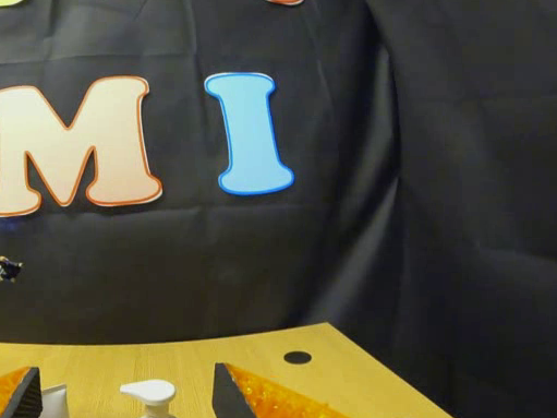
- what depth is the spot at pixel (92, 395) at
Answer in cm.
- 44.0 centimetres
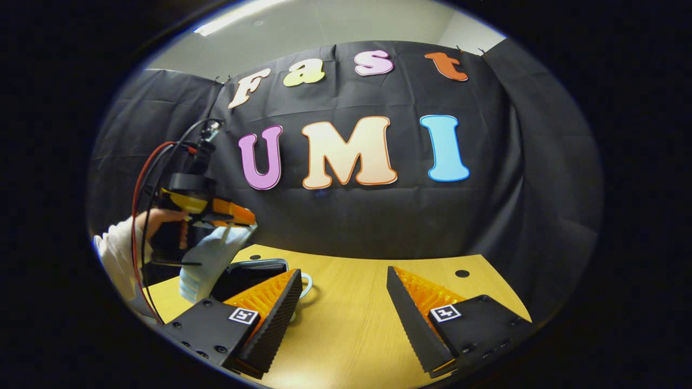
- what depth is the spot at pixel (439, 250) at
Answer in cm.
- 59.0 centimetres
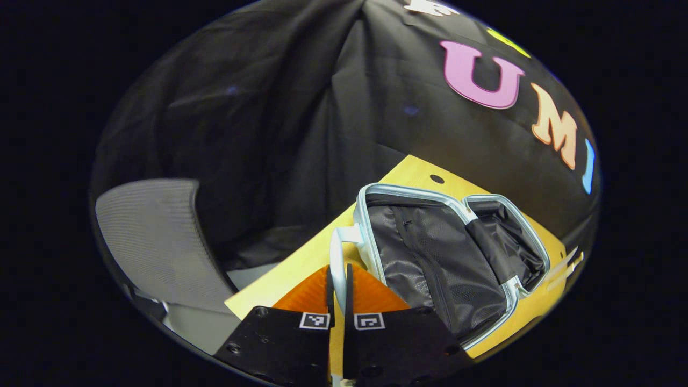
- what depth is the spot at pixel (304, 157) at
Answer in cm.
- 66.7 centimetres
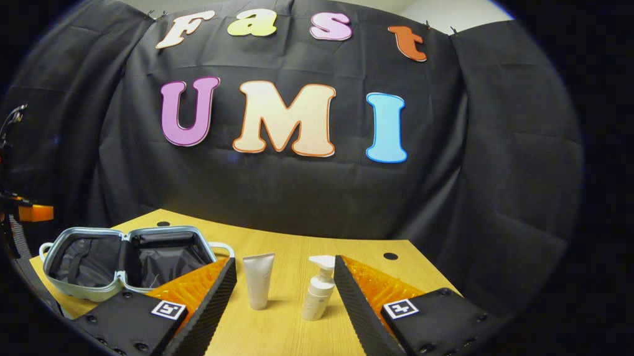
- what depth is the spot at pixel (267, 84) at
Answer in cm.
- 69.0 centimetres
